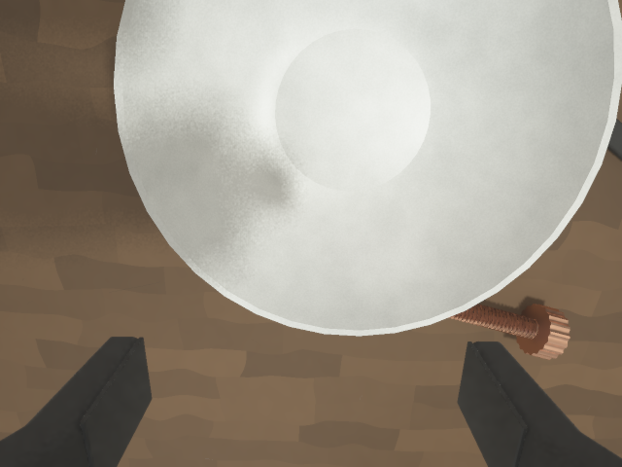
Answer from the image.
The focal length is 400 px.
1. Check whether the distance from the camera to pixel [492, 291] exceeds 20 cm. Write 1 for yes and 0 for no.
0
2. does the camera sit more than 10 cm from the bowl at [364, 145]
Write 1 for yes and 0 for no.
1
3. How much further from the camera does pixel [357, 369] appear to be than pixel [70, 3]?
7.1 cm
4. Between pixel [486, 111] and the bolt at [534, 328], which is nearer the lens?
pixel [486, 111]
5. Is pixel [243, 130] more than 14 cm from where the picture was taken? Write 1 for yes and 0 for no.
1
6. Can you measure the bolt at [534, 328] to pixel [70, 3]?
28.2 cm
